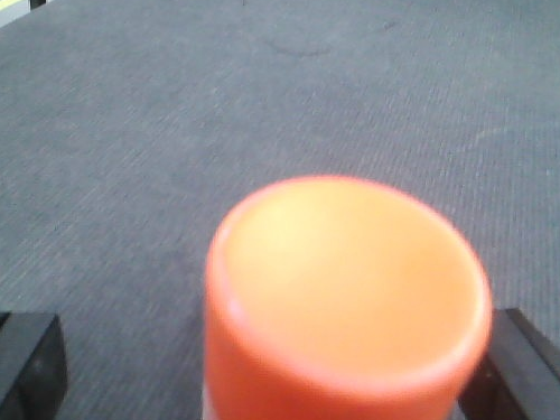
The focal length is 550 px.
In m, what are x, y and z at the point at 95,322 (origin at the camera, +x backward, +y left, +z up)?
(-0.153, 0.051, -0.031)

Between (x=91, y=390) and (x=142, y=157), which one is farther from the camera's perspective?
(x=142, y=157)

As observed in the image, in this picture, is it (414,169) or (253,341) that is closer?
(253,341)

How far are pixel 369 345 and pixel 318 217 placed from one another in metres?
0.024

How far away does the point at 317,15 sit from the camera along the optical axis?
0.315 metres

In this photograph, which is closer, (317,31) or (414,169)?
(414,169)

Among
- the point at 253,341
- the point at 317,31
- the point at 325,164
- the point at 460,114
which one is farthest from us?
the point at 317,31

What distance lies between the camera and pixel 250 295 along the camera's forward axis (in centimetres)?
7.4

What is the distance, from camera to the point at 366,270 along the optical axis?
80 mm

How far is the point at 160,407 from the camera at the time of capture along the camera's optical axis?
13.7 centimetres

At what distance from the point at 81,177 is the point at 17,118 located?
48 mm

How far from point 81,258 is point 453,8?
0.274 meters

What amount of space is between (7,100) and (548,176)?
22.4cm

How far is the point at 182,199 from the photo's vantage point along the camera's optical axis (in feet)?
0.636

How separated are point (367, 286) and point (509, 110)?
0.705 feet

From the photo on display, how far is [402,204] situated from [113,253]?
110 mm

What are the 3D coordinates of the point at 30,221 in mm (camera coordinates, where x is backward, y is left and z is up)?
(-181, 82, -4)

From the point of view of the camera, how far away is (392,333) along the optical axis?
7.3cm

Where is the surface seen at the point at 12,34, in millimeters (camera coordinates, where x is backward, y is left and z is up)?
(-267, 131, 87)

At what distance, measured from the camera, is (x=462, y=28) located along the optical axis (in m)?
0.321

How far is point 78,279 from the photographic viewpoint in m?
0.164

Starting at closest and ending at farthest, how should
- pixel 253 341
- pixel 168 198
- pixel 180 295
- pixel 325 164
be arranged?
1. pixel 253 341
2. pixel 180 295
3. pixel 168 198
4. pixel 325 164

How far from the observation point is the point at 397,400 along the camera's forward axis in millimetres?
68
